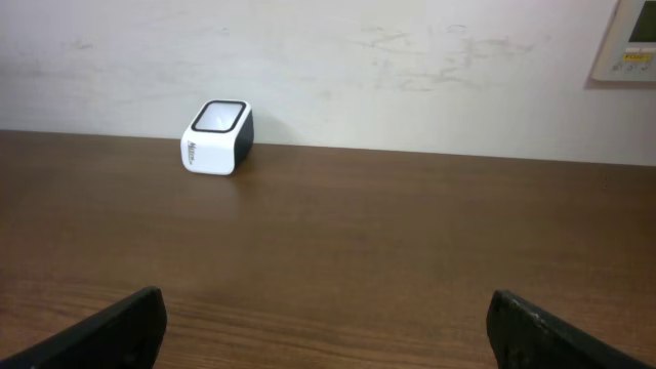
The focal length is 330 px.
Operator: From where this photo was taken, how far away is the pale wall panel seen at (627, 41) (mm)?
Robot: Around 484mm
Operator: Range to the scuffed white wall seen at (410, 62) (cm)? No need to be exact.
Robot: Around 55cm
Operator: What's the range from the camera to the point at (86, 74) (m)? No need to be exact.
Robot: Around 0.64m
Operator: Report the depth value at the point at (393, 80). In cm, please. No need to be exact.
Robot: Around 56cm
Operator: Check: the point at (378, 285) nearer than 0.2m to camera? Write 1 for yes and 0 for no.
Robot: 0
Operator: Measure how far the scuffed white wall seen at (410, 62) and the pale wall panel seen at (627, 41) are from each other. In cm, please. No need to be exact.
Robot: Around 31cm
